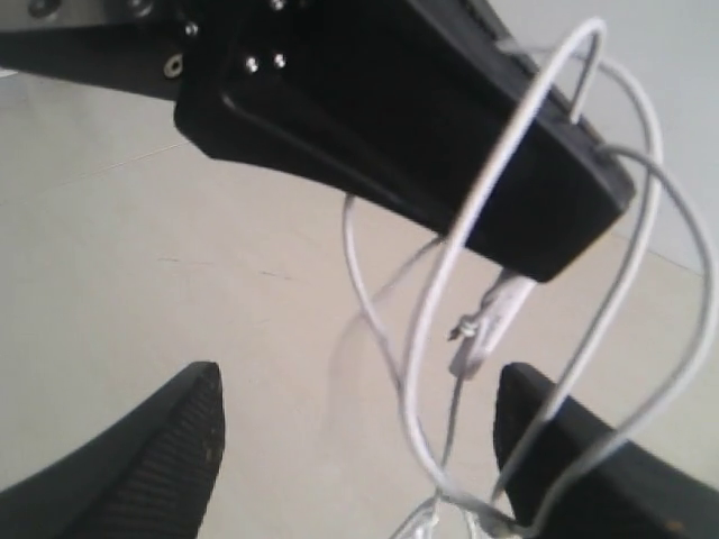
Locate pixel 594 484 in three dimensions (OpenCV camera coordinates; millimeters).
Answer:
(32, 32, 76)

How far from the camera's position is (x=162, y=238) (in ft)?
2.306

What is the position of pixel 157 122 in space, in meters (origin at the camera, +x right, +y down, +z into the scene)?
(-0.349, -0.218, 0.971)

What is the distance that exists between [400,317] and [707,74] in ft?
1.217

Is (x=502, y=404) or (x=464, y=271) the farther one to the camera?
(x=464, y=271)

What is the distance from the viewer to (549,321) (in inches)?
22.41

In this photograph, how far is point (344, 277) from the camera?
634mm

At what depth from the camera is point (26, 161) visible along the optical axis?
875 millimetres

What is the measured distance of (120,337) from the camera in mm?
569

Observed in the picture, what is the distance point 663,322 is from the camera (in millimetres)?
562

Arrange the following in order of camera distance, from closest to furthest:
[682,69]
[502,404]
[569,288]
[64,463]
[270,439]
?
[64,463], [502,404], [270,439], [682,69], [569,288]

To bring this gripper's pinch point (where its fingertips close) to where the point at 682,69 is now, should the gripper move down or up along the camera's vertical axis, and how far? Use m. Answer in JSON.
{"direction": "up", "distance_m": 0.203}

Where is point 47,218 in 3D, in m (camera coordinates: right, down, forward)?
(-0.413, -0.039, 0.744)

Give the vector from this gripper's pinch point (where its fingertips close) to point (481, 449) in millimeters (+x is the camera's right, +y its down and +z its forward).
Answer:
(102, 134, 337)

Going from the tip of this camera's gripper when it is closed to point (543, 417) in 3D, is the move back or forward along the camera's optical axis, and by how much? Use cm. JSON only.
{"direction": "back", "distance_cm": 2.6}

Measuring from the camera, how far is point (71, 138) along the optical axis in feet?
3.054

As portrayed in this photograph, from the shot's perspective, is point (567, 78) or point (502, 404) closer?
point (502, 404)

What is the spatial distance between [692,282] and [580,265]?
11.4 cm

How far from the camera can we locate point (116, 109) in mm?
1020

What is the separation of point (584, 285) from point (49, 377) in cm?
55.2

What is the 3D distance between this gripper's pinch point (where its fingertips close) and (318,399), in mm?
397

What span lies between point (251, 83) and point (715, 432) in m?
0.512

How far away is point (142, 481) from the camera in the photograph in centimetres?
7.8

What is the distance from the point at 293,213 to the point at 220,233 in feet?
0.322

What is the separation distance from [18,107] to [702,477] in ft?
3.866

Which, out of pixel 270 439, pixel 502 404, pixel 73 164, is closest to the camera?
pixel 502 404

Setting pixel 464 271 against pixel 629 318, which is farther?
pixel 464 271
